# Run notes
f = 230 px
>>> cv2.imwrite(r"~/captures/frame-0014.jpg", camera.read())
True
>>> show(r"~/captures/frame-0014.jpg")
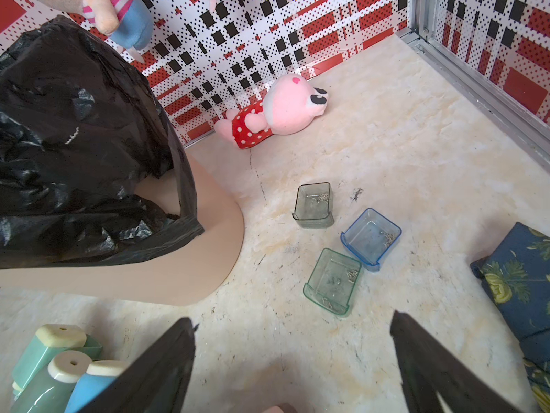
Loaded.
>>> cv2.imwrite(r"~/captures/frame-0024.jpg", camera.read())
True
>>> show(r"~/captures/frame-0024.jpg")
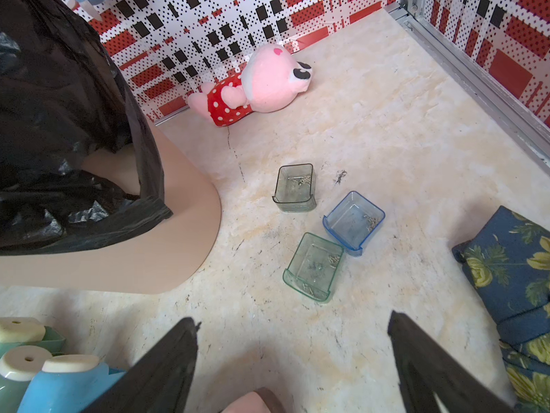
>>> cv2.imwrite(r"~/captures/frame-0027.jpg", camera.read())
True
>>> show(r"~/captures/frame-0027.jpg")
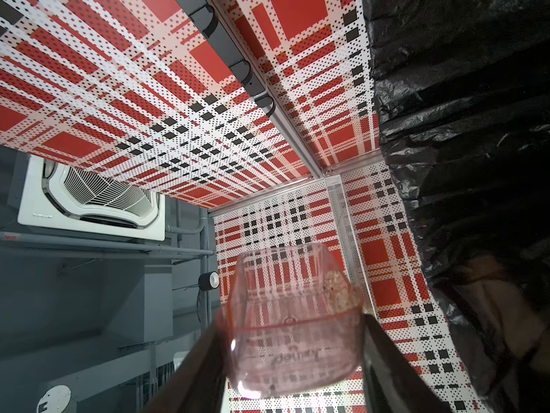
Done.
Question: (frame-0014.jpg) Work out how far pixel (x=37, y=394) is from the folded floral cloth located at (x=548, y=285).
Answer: 0.565 m

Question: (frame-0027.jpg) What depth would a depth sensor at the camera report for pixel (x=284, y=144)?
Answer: 0.647 m

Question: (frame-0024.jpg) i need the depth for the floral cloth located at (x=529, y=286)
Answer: 0.172 m

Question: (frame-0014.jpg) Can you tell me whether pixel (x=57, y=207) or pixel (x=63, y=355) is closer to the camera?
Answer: pixel (x=57, y=207)

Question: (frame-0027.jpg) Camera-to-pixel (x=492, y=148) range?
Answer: 0.166 m

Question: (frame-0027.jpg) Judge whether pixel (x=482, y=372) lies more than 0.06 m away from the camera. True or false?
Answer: true

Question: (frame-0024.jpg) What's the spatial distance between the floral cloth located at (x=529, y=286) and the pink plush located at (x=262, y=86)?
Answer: 0.372 m

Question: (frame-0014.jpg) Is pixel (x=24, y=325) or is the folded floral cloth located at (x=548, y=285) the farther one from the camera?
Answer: pixel (x=24, y=325)

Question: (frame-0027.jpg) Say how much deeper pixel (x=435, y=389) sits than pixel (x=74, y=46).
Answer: 0.270 m

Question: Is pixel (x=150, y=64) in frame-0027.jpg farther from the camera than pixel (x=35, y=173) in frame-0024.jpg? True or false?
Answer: true

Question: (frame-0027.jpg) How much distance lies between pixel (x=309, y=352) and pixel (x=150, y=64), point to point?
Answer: 0.434 m

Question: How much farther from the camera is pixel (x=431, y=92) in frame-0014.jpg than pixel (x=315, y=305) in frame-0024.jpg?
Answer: 0.094 m

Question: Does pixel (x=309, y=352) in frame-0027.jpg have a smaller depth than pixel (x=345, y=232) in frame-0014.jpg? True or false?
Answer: true

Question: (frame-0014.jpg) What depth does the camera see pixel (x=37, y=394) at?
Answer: 0.318 m

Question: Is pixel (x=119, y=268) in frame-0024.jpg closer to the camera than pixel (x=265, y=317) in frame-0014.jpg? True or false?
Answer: true

